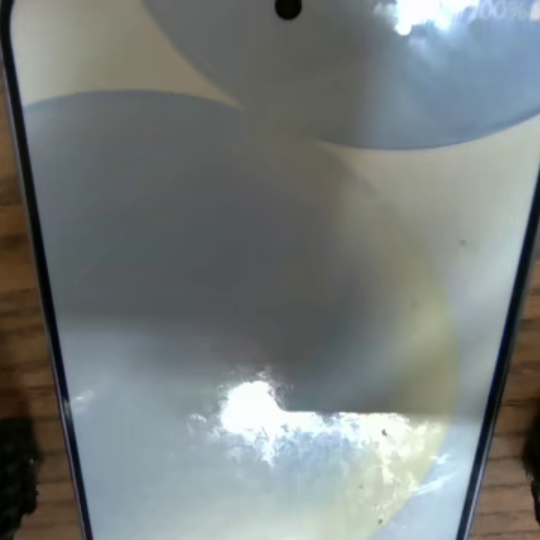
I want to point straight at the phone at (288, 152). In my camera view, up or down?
Up.
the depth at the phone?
2.8 inches.
